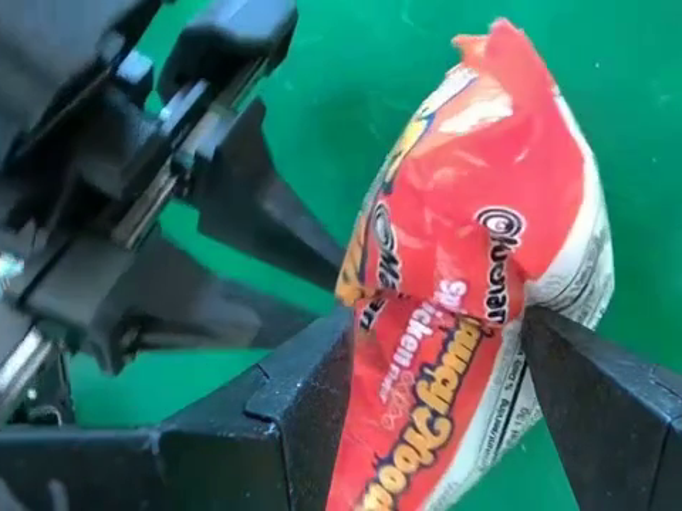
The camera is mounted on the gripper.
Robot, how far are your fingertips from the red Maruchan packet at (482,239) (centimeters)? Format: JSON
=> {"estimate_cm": 2.7}
